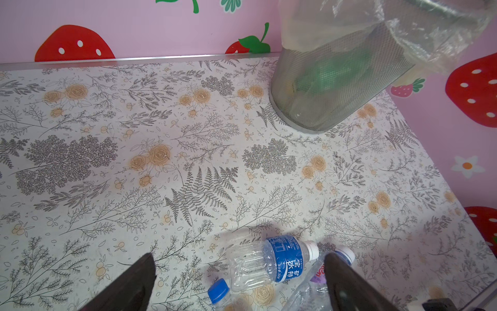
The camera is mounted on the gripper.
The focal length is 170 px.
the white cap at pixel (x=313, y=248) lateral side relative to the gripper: Right.
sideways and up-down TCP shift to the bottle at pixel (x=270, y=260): Right 4.2 centimeters, down 16.0 centimeters.
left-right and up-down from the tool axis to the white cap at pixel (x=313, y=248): Right 12.2 centimeters, down 17.3 centimeters.
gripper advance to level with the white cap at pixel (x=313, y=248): 14.1 centimeters.
